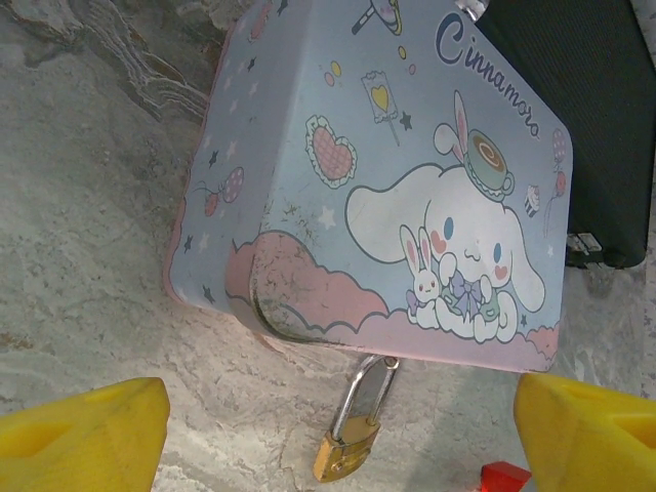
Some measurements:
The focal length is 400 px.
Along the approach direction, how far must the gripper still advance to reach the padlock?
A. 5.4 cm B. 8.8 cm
A. 5.4 cm
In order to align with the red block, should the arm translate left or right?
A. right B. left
A. right
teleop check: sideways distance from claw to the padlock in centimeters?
right by 0.4 cm
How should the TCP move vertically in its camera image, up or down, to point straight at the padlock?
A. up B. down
B. down
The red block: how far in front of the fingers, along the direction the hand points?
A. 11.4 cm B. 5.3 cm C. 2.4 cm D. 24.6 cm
A. 11.4 cm
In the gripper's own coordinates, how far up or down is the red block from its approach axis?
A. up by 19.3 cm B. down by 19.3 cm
B. down by 19.3 cm
